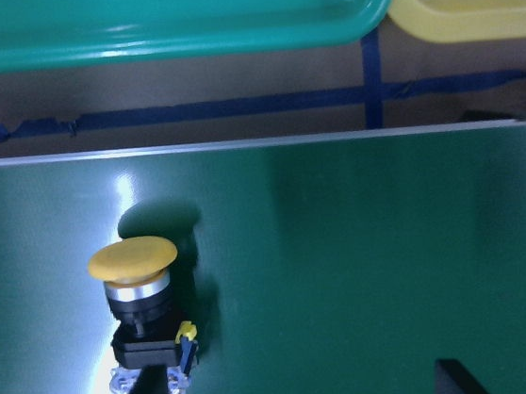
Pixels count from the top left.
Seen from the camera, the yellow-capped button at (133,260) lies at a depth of 19.1 cm.
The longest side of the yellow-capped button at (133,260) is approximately 3.8 cm.
